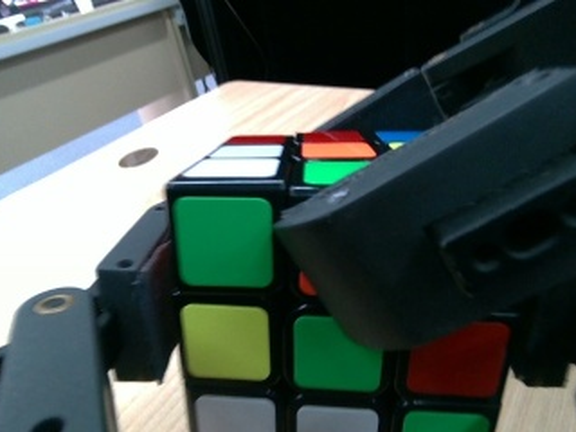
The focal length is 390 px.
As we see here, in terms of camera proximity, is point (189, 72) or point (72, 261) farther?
point (189, 72)

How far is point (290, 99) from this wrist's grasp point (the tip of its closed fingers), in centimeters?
45.1

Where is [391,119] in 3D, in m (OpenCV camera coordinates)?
(0.027, -0.025, 0.102)

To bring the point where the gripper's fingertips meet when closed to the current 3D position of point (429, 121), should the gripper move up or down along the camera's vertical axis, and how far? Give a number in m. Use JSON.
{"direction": "up", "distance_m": 0.027}

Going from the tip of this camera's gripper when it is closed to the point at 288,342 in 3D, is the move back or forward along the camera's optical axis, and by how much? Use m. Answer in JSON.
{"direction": "back", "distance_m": 0.034}

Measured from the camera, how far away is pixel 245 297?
0.248ft

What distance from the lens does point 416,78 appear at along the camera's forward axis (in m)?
0.102

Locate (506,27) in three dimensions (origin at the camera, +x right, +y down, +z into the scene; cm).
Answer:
(5.3, -4.6, 9.5)

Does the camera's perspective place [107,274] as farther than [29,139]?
No

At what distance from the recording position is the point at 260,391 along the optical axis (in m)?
0.082

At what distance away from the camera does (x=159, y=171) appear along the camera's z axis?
16.77 inches

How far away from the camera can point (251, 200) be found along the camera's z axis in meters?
0.070

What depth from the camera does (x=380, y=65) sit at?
1203 mm

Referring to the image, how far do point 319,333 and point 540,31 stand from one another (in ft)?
0.287

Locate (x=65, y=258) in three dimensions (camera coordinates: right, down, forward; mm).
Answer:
(-186, 35, 322)

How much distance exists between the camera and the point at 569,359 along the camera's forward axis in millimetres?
75

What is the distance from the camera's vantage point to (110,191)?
406 millimetres

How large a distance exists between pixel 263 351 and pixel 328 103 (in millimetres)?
459

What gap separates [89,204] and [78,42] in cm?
138.6

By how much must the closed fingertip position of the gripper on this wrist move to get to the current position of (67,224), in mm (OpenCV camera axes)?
(-219, 6, 257)

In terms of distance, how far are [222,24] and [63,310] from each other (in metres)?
1.541

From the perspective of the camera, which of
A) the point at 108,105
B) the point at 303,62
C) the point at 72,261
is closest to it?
the point at 72,261

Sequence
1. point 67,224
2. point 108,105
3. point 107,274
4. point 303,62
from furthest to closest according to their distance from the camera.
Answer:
point 108,105 → point 303,62 → point 67,224 → point 107,274

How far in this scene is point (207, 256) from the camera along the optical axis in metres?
0.074

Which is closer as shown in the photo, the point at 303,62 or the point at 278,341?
the point at 278,341

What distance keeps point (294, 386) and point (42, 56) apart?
1.684m

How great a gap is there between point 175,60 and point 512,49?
1937 mm
